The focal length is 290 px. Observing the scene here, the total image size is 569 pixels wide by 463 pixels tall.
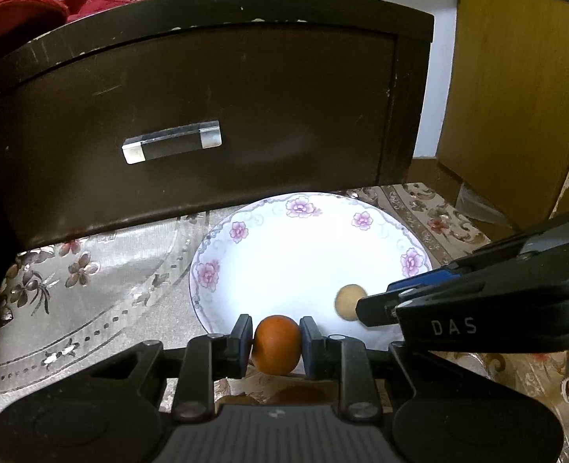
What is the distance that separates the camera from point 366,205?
25.9 centimetres

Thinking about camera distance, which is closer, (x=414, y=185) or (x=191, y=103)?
(x=191, y=103)

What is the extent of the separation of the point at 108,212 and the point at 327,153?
240 millimetres

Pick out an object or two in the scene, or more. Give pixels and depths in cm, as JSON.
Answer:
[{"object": "orange", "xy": [276, 343], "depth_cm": 12.6}]

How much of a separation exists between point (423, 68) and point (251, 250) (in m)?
0.266

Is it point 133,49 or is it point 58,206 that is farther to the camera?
point 58,206

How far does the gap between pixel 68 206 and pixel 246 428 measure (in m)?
0.304

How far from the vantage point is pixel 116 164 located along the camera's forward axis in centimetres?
24.2

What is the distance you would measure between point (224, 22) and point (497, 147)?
712mm

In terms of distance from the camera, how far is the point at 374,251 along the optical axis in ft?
0.803

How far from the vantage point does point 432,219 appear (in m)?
0.299

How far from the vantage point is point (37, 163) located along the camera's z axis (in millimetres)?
208

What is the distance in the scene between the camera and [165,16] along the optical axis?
0.174 meters

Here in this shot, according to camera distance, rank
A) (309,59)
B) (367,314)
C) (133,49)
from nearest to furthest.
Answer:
1. (367,314)
2. (133,49)
3. (309,59)

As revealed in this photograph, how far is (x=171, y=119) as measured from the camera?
0.235 meters

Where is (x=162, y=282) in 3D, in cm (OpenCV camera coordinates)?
(-10.6, 4.3, 23.5)

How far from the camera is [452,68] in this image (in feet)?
2.145

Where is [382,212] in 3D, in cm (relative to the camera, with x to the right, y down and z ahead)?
(8.7, -1.8, 25.0)
